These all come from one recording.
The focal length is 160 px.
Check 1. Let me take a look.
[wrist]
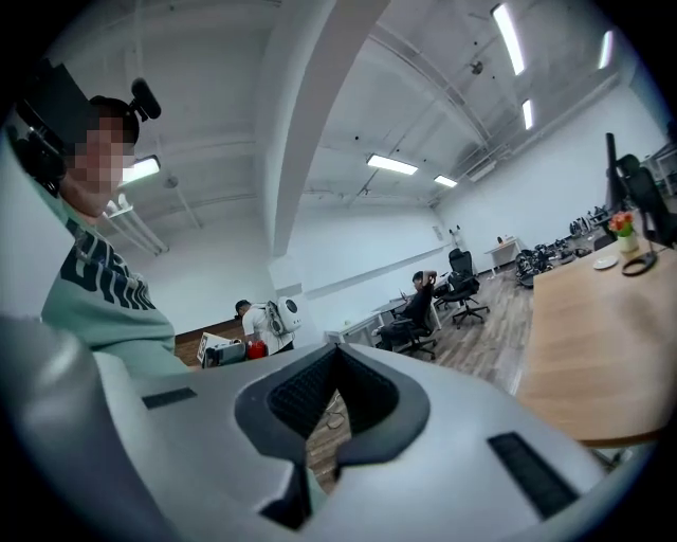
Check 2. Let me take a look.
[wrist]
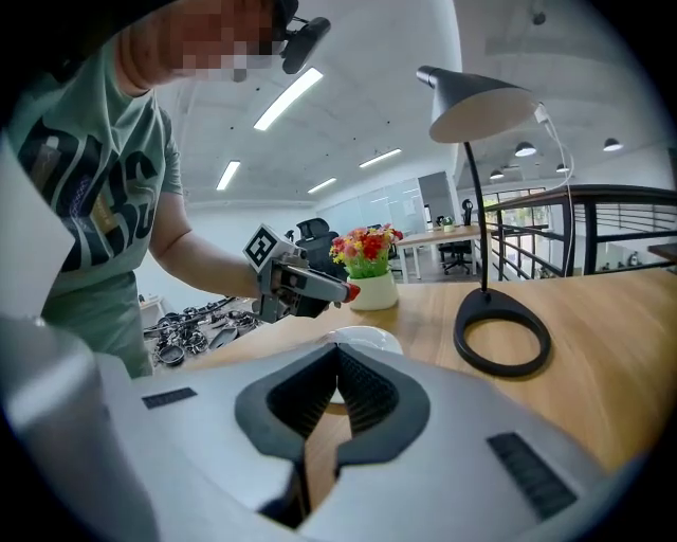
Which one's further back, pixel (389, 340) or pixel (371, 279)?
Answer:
pixel (371, 279)
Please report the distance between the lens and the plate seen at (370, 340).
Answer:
0.8 ft
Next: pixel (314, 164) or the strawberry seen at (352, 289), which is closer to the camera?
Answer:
the strawberry seen at (352, 289)
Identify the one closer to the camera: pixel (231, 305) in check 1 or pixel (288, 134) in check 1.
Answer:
pixel (288, 134) in check 1
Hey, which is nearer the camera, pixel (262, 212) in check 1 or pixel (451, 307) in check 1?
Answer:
pixel (262, 212) in check 1
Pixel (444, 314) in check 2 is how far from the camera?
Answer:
0.9 ft
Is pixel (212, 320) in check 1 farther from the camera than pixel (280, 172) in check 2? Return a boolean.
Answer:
false
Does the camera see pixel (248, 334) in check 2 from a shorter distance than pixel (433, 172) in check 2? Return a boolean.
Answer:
true
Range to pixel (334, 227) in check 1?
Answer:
10.6 ft
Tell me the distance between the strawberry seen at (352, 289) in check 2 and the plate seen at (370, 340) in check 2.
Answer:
0.3 ft
